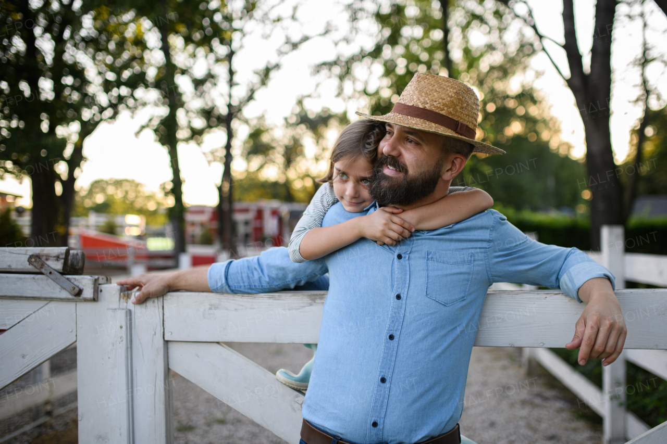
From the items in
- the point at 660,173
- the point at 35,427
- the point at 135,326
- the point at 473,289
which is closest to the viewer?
the point at 473,289

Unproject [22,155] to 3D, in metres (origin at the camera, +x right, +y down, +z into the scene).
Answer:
(-4.88, -1.05, 6.57)

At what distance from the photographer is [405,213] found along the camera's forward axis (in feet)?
4.90

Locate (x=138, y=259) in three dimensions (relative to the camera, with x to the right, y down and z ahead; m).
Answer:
(-7.89, 1.52, 17.00)

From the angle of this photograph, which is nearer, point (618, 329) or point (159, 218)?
point (618, 329)

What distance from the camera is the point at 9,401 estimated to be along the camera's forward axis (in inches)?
139

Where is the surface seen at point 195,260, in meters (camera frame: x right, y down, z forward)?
(-5.91, 1.65, 17.89)

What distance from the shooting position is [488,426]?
13.3ft

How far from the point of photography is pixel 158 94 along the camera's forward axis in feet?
29.1

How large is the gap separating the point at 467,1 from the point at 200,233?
2109 centimetres

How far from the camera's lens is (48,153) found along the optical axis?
266 inches

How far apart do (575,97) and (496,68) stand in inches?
571

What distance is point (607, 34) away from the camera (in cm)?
477

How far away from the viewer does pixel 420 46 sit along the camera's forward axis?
33.2 ft

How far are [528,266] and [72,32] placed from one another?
8.90 meters

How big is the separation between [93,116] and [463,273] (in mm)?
8280

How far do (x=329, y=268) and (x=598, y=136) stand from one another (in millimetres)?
5014

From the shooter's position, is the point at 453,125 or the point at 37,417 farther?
the point at 37,417

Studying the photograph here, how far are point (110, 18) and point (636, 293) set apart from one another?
34.2 ft

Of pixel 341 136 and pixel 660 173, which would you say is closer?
pixel 341 136

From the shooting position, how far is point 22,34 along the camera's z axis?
7.14 m

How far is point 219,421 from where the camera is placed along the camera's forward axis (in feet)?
13.8

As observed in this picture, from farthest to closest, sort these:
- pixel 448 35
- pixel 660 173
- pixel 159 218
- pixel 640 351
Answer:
1. pixel 159 218
2. pixel 660 173
3. pixel 448 35
4. pixel 640 351
